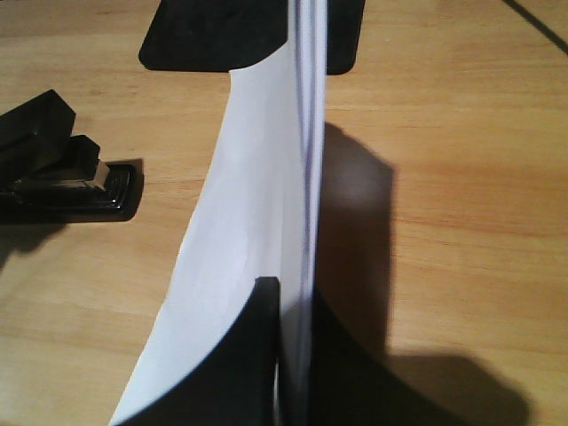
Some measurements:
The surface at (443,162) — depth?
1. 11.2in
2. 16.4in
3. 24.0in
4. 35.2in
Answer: 1
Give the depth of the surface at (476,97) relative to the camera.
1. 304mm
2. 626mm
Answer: 1
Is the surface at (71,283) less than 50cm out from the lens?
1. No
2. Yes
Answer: 2
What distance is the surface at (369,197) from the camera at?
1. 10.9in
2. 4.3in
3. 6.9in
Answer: 1
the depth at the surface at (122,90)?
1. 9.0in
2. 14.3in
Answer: 2
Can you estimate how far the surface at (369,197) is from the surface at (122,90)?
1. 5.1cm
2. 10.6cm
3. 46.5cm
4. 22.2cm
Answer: 4
